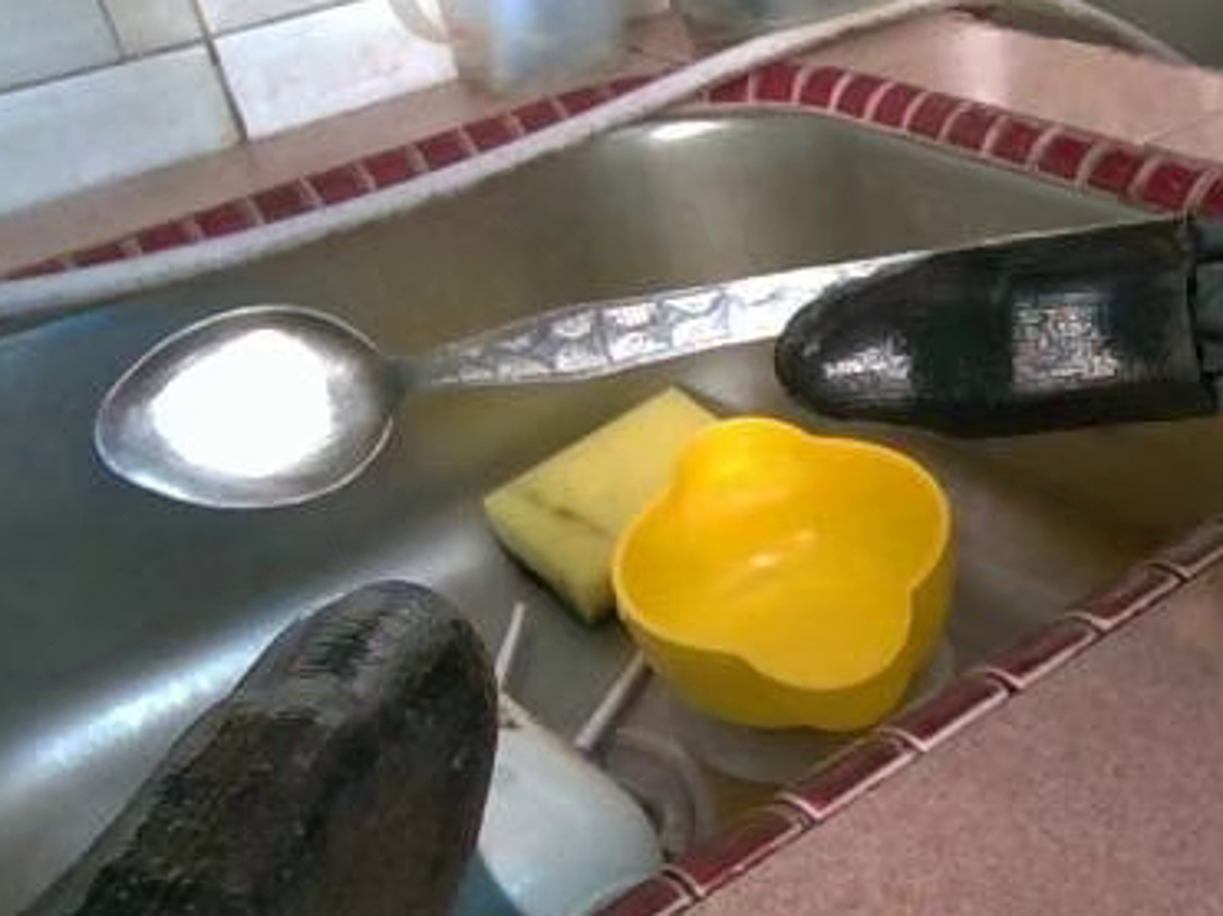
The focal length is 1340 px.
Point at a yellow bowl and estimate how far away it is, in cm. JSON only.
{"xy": [779, 571], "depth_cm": 44.2}
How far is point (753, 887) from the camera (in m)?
0.180
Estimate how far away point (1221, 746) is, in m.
0.191
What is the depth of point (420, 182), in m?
0.438
